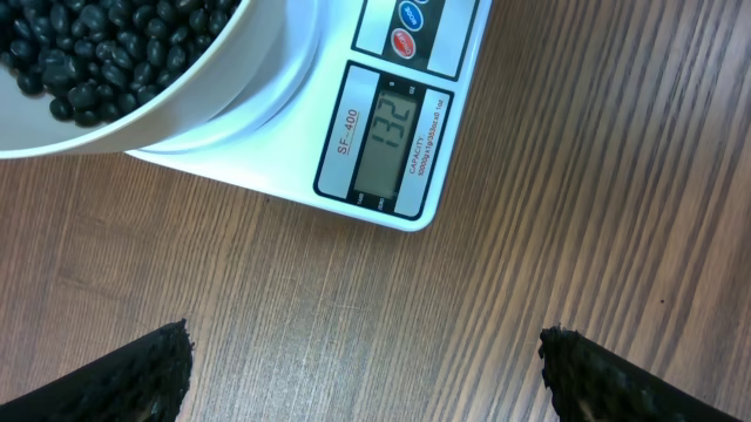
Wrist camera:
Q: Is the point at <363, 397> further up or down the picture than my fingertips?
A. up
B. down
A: B.
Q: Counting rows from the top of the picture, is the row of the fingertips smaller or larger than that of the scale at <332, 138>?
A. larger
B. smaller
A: A.
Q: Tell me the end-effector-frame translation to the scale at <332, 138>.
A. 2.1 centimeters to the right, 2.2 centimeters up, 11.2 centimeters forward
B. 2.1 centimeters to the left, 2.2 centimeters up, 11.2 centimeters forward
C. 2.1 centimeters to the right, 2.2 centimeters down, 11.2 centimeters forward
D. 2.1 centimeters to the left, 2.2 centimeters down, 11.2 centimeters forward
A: B.
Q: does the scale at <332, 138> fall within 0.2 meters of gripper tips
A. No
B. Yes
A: B.
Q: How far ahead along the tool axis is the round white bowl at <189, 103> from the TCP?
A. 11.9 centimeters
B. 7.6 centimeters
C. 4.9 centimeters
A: C.
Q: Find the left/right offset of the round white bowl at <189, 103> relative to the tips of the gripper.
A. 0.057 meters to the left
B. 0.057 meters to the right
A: A.
